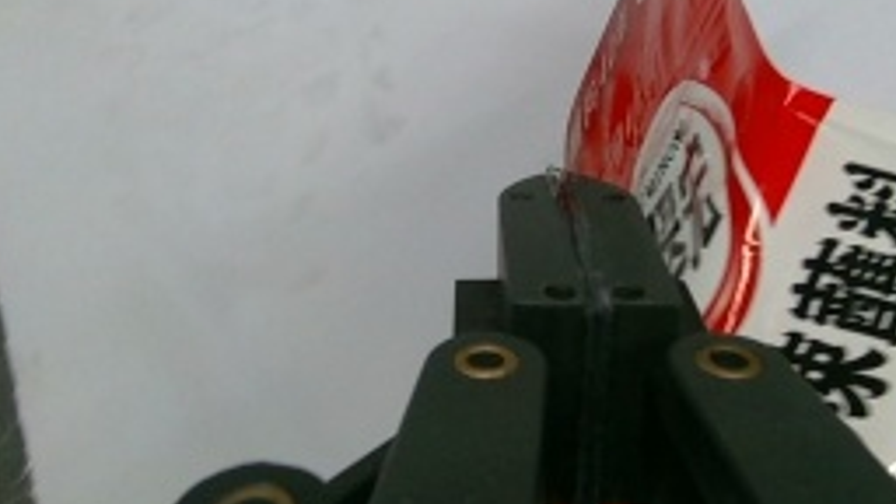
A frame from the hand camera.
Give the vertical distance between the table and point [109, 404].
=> 0.000m
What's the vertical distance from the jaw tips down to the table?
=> 0.082m
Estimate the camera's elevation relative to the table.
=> 0.177m
